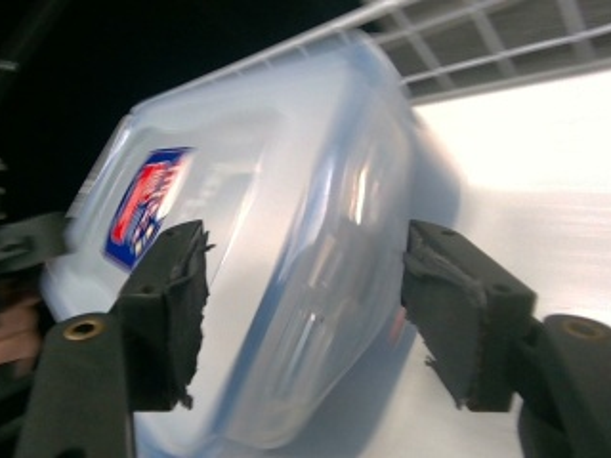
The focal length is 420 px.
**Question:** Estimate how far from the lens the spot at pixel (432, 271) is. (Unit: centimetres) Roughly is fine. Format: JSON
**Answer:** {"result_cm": 10}

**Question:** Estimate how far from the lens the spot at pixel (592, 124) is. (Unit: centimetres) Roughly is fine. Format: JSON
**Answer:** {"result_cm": 34}

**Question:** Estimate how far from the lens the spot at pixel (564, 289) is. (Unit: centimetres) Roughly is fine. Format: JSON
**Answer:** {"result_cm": 30}

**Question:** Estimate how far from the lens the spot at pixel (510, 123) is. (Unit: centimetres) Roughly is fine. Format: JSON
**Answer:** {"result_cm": 39}

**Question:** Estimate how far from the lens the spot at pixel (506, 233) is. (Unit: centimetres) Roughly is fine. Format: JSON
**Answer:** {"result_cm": 34}

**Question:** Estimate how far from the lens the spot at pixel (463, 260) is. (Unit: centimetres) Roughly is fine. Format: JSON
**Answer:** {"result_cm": 9}

